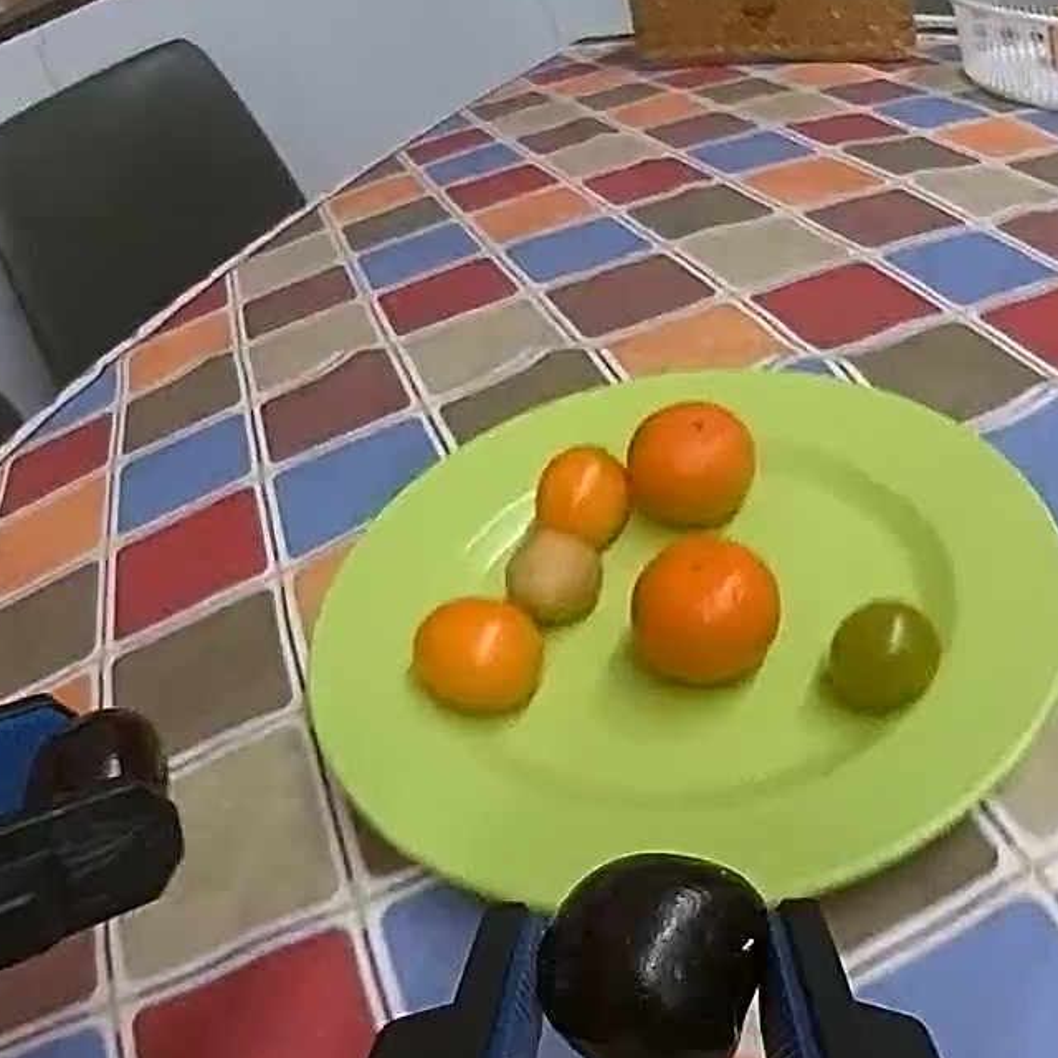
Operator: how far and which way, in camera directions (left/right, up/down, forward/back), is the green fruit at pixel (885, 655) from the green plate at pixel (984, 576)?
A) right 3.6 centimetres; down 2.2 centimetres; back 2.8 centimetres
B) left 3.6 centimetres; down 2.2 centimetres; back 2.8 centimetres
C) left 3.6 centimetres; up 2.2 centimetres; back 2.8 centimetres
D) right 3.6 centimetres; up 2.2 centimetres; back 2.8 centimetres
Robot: B) left 3.6 centimetres; down 2.2 centimetres; back 2.8 centimetres
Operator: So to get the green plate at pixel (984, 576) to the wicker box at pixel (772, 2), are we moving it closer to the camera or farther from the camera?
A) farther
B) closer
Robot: A) farther
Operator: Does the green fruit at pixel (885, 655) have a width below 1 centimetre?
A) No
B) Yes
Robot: A) No
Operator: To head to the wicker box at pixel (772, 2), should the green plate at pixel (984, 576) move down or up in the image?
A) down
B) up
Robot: B) up
